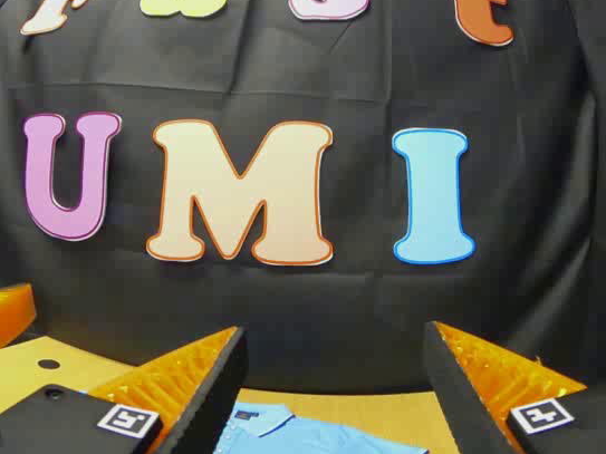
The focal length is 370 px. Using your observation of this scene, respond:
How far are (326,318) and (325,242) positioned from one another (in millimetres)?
166

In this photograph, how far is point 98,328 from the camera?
675 millimetres

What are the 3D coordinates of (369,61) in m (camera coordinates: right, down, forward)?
(0.147, -0.419, 0.713)

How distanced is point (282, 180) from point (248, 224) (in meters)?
0.115

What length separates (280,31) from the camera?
71.1cm

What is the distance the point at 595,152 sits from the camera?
0.701 meters

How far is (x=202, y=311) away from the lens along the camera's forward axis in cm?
66.4

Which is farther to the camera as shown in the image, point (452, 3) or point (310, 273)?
point (452, 3)

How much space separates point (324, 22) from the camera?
0.716 m

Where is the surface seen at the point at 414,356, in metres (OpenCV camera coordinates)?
(0.219, 0.312, 0.670)

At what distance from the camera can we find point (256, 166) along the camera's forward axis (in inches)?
26.22

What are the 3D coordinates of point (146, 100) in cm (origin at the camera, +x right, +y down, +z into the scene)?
(-33.8, -28.4, 65.7)

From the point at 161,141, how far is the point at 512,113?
800 millimetres

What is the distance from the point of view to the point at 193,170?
0.653 metres

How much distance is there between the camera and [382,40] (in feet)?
2.358

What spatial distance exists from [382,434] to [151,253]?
56.2 centimetres

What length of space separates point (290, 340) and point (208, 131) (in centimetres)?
49.1

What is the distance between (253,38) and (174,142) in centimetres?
33.3

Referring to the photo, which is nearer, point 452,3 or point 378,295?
point 378,295

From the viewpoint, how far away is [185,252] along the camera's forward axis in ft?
2.120
